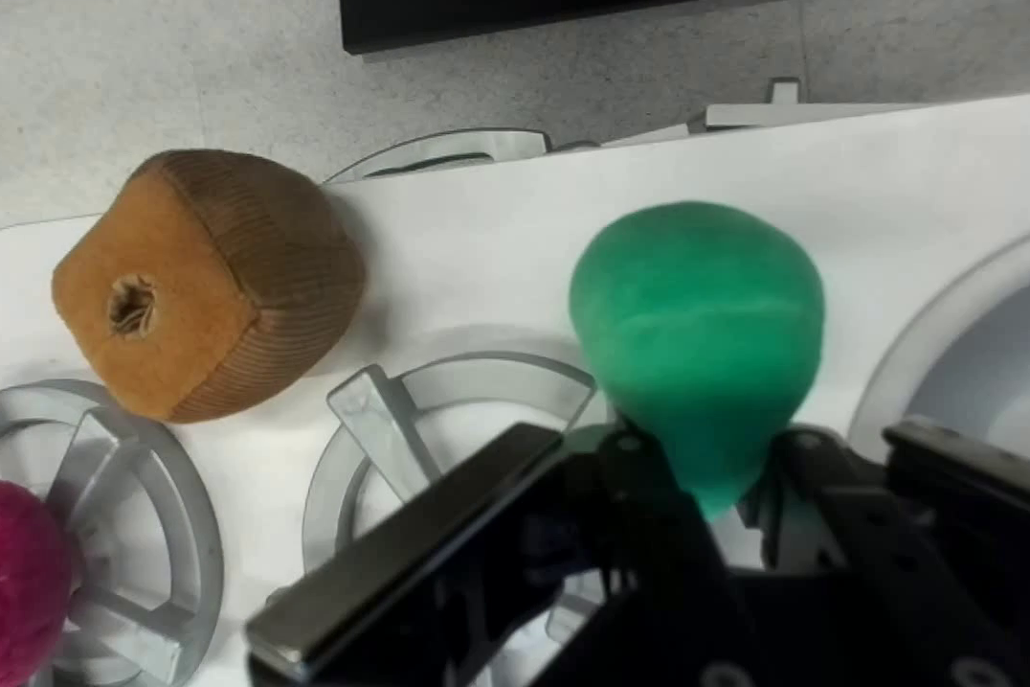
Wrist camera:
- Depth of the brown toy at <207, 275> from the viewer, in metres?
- Approx. 0.184 metres.
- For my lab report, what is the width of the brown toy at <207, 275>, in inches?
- Approx. 3.4 inches.
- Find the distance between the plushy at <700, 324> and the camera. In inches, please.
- Approx. 5.1 inches.
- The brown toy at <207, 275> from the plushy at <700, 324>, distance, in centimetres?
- Approx. 13.1 centimetres.
